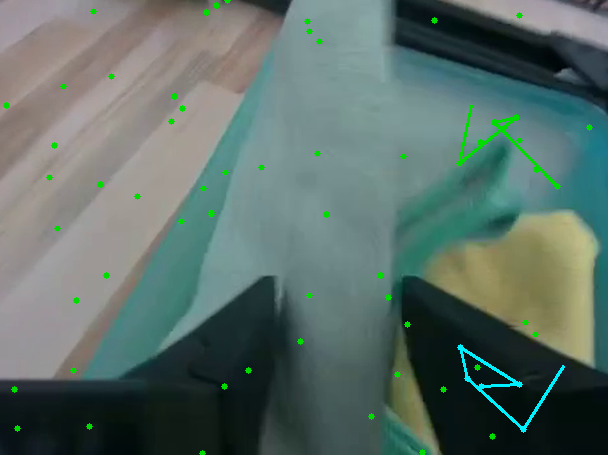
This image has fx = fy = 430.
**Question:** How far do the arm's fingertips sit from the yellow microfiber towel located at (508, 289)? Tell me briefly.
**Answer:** About 10.4 cm.

